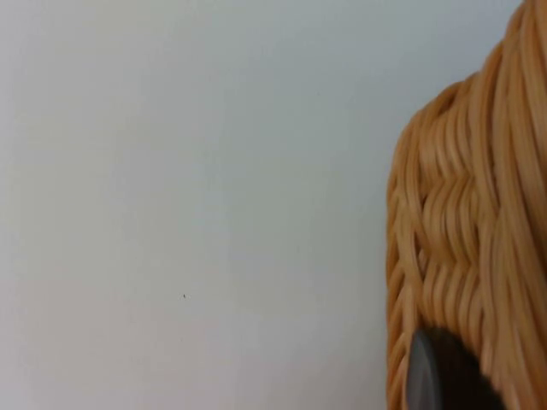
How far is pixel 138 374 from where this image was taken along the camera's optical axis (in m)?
0.20

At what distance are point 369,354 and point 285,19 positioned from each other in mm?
159

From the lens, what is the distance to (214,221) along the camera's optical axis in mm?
218

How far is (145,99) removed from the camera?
8.28 inches

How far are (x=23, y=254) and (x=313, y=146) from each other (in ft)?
0.42

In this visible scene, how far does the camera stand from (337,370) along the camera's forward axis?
0.772 ft

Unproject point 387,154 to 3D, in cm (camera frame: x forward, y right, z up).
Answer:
(25.6, 5.4, 2.9)

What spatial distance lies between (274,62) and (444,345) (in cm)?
16.3

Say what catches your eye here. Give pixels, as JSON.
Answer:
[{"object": "wicker", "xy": [479, 231]}]

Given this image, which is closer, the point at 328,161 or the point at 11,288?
the point at 11,288

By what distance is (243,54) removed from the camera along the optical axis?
230 millimetres

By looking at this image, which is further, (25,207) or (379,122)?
(379,122)

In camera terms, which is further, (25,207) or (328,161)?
(328,161)

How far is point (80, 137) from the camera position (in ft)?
0.65

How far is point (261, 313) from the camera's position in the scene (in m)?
0.22

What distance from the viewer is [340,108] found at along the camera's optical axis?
247 millimetres

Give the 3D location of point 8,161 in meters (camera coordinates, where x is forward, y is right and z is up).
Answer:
(0.188, -0.095, 0.019)

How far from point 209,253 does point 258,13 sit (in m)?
0.11
